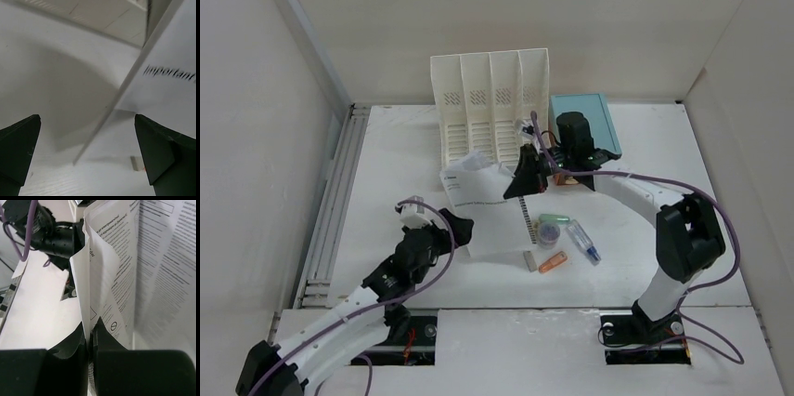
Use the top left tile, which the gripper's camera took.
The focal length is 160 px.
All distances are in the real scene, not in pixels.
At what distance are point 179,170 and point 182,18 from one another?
8.0 centimetres

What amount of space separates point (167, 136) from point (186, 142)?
0.44 inches

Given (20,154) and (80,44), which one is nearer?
(20,154)

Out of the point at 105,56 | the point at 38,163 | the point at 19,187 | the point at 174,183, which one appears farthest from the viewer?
the point at 105,56

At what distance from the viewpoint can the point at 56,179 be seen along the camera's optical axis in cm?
21.6

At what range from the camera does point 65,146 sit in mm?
235

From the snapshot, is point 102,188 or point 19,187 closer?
point 19,187

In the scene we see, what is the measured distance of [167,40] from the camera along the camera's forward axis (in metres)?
0.099

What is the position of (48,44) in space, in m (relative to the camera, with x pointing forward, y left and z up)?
(0.248, 0.077, 0.083)

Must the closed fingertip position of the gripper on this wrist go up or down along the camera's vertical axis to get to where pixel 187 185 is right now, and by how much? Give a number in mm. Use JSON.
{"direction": "down", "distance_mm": 20}

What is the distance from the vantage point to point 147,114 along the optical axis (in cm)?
15.6

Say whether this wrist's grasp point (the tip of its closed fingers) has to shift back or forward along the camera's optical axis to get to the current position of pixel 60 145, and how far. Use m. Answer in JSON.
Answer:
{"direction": "forward", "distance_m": 0.081}

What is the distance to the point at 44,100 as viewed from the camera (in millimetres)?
227

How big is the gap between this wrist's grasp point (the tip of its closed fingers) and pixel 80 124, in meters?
0.113

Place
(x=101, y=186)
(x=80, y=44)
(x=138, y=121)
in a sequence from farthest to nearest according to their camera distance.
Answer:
1. (x=80, y=44)
2. (x=101, y=186)
3. (x=138, y=121)

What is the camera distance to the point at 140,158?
0.319 m

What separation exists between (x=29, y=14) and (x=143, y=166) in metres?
0.338

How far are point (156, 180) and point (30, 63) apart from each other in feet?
0.683

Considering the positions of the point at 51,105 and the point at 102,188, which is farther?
the point at 102,188

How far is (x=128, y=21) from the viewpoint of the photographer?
30.5 cm

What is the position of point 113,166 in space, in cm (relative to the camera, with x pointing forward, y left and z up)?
(28.4, -2.7, -12.3)

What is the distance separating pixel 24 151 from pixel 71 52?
0.198 m

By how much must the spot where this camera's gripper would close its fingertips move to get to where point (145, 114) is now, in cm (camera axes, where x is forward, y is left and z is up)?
(0.7, -5.7, 0.2)

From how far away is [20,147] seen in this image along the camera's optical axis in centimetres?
10.8

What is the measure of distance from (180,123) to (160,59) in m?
0.098

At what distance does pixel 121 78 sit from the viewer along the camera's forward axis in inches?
13.59

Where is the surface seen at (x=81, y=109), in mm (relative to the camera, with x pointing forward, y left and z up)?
(264, 28, -20)
